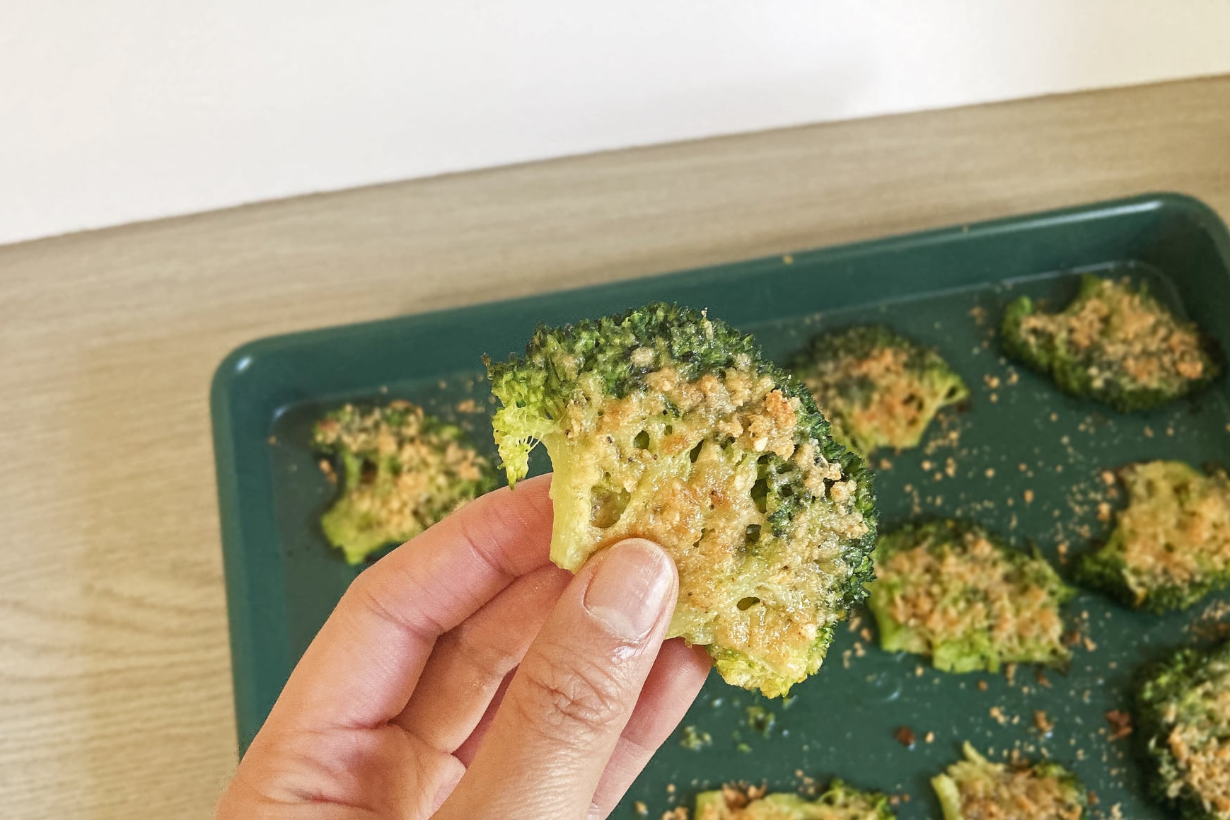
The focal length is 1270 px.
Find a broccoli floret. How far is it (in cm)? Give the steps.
Pixel: (697, 480)
Opposite edges: (540, 326), (839, 619)
Size in pixels = sqrt((839 - 540)^2 + (619 - 326)^2) = 419 px
True size ≈ 7.3 cm
Depth = focal length * true size / size in pixels = 1270 * 7.3 / 419 = 22.1 cm
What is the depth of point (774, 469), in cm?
22.2
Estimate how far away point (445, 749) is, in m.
0.266
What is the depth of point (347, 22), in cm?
31.1
